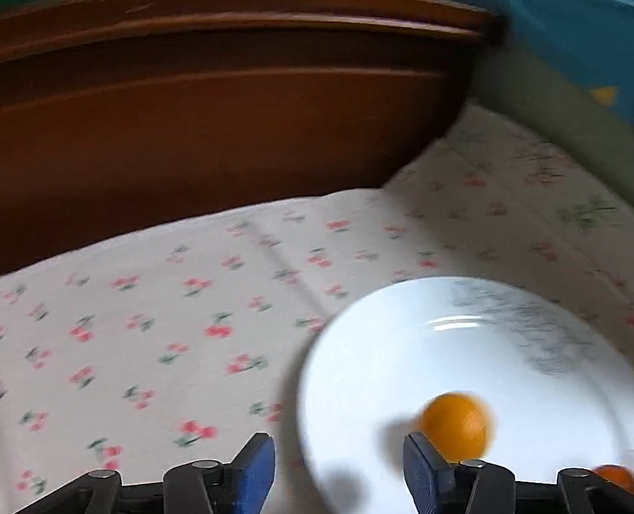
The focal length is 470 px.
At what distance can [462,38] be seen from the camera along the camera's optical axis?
0.330 meters

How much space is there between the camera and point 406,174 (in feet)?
1.234

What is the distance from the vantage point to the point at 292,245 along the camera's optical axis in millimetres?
313

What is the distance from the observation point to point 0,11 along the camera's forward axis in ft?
0.659

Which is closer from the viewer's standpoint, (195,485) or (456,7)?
(195,485)

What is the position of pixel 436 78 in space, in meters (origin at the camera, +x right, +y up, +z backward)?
(0.094, 0.148, -0.360)

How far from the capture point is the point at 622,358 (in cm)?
24.3

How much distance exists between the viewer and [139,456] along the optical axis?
18.2 cm

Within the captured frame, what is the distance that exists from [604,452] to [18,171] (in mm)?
393

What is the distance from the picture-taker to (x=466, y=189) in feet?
1.147

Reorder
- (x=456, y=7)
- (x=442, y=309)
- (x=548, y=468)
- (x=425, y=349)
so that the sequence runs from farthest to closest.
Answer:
1. (x=456, y=7)
2. (x=442, y=309)
3. (x=425, y=349)
4. (x=548, y=468)

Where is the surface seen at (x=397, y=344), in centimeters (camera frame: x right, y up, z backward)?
(4.3, -4.6, -24.6)

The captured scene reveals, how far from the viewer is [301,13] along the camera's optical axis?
10.97 inches

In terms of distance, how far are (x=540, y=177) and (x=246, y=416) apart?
0.826 ft

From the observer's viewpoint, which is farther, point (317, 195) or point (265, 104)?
point (317, 195)

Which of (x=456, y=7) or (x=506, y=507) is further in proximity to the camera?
(x=456, y=7)

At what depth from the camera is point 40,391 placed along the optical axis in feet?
0.656

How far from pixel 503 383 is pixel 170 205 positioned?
0.256 meters

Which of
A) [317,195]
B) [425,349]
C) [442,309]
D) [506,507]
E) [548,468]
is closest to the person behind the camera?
[506,507]

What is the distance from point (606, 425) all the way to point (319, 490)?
0.161 metres

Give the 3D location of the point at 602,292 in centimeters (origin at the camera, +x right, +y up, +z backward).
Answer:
(18.8, -1.7, -27.2)

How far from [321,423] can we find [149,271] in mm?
148

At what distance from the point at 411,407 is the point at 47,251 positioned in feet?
0.913
